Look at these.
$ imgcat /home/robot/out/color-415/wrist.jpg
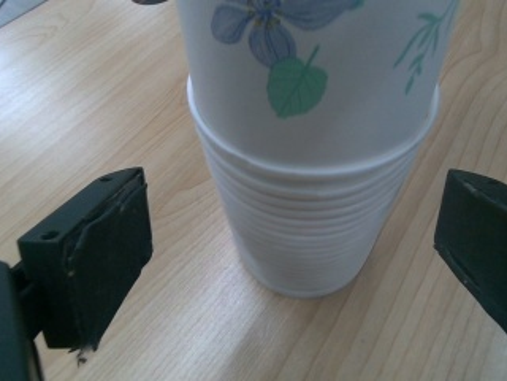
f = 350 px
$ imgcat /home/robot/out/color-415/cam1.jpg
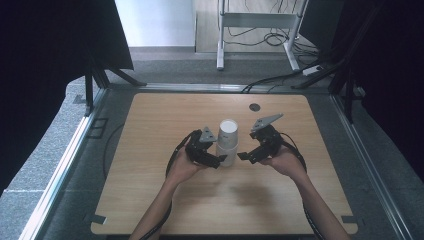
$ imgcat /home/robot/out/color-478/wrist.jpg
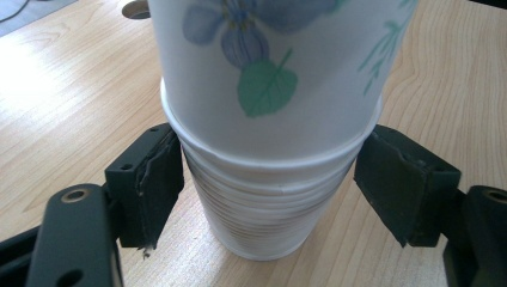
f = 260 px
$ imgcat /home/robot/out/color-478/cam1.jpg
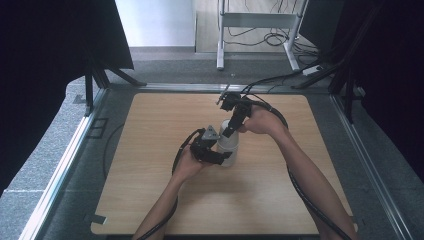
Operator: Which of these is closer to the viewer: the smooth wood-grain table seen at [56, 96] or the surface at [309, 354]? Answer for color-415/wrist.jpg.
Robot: the surface at [309, 354]
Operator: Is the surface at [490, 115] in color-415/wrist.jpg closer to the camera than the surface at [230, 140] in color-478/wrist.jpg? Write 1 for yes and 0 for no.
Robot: 0
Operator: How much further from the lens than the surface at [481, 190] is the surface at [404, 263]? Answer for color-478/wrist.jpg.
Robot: 91 mm
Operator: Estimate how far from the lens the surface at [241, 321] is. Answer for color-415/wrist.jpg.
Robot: 168 mm
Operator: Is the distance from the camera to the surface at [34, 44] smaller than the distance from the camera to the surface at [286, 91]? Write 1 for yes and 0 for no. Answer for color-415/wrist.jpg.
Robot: 0
